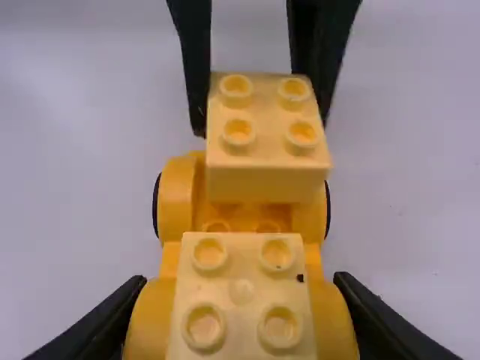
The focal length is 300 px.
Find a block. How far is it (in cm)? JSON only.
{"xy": [268, 157], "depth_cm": 7.5}
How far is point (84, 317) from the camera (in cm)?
6.6
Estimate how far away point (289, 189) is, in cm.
8.0
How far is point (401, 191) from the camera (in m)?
0.14
